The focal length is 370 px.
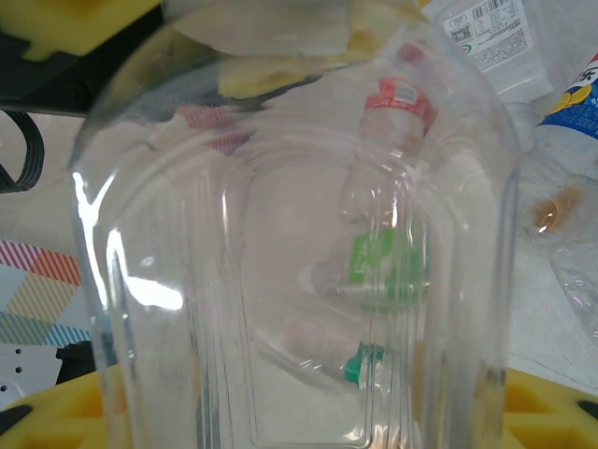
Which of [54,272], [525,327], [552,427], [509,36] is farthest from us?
[54,272]

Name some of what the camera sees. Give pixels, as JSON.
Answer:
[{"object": "clear ribbed bottle", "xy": [299, 263]}]

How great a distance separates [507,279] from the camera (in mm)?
259

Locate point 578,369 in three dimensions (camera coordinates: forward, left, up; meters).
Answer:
(0.213, -0.166, -0.084)

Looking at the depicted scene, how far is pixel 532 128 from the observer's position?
0.26 m

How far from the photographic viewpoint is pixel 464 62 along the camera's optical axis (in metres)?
0.30

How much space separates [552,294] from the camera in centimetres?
23.7

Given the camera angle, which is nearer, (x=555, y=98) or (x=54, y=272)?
(x=555, y=98)

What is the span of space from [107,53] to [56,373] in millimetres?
411

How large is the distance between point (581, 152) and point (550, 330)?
0.364 ft

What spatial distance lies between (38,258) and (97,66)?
69.1cm

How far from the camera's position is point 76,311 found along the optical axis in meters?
0.70

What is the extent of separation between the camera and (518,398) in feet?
0.21

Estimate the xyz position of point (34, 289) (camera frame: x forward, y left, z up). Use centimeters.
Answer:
(64.9, 46.5, -11.4)

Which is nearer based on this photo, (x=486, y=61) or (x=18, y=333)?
(x=486, y=61)

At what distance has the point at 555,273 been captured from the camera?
0.24 metres

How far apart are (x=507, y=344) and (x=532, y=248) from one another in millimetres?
70

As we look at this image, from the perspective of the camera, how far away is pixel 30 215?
545 millimetres
